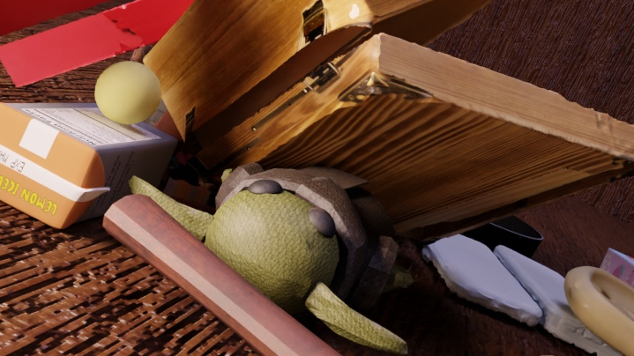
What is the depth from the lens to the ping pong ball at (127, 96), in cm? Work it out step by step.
Edge pixels: (94, 93), (161, 93)
Actual size across the view ≈ 4.2 cm
Apparent size = 161 − 94 = 67 px
Focal length ≈ 810 px
Distance = focal length × actual size / apparent size = 810 × 4.2 / 67 = 50.8 cm
